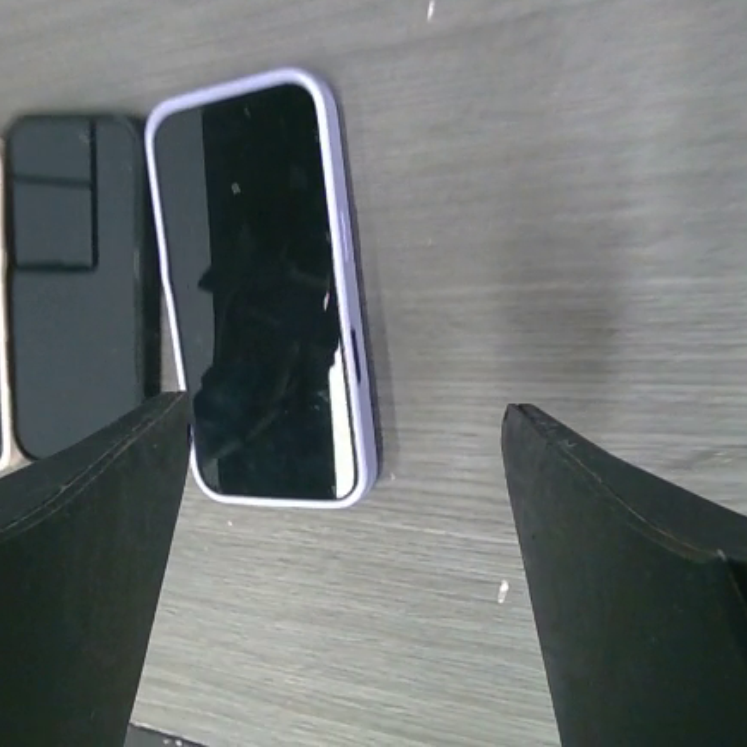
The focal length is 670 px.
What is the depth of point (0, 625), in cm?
7.2
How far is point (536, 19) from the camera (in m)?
0.199
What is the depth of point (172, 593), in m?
0.288
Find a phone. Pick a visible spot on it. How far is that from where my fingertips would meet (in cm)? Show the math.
Where the fingertips would meet: pixel (343, 415), depth ≈ 14.9 cm
Phone: pixel (244, 153), depth ≈ 23.2 cm
Forward = object depth − fingertip depth = 23.2 − 14.9 = 8.3 cm
Right of the fingertips ≈ -3.6 cm
Down from the fingertips ≈ -8.0 cm
Straight-line distance = √(forward² + right² + down²) = √(8.3² + (-3.6)² + (-8.0)²) = 12.1 cm
